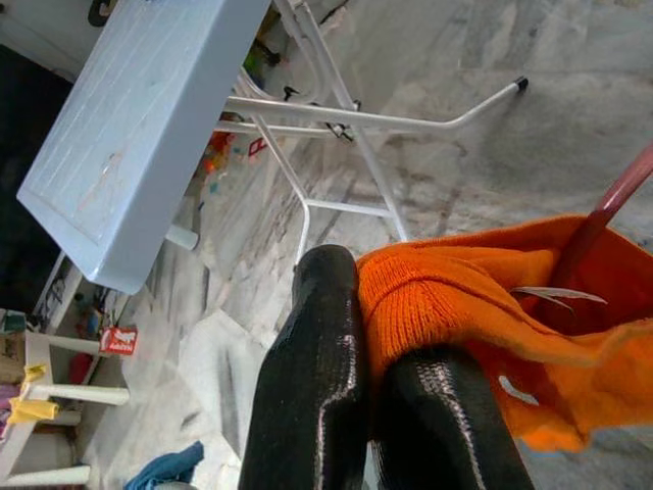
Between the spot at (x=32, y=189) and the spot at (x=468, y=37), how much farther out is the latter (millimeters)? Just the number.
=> 305
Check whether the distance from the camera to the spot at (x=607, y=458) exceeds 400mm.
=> yep
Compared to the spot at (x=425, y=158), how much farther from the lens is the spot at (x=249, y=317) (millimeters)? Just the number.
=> 255
